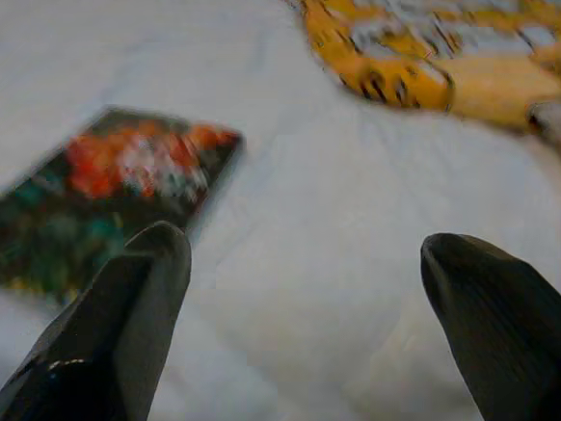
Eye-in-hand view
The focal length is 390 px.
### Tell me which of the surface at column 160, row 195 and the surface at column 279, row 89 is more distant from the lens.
the surface at column 279, row 89

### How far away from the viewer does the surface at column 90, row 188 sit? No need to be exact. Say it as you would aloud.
two hundred ninety millimetres

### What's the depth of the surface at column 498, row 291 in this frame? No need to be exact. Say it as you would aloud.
seventy millimetres

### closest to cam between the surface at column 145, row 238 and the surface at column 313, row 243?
the surface at column 145, row 238

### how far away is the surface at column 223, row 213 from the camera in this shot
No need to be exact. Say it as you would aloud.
two hundred eighty-seven millimetres

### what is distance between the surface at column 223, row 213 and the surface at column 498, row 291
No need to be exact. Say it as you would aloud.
two hundred thirty-two millimetres

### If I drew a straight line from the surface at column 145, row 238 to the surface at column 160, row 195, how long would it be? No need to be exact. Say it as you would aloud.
two hundred twelve millimetres

